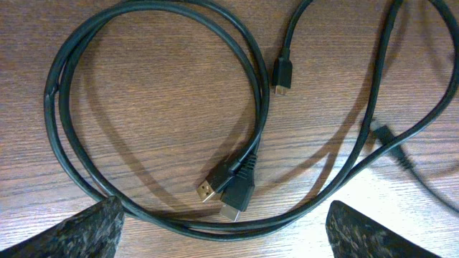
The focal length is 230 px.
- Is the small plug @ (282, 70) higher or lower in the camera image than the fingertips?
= higher
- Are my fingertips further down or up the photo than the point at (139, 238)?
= up
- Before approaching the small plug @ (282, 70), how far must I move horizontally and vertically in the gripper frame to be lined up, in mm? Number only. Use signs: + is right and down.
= +40, -35
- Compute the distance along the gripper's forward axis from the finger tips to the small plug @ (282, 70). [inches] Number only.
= 4.2
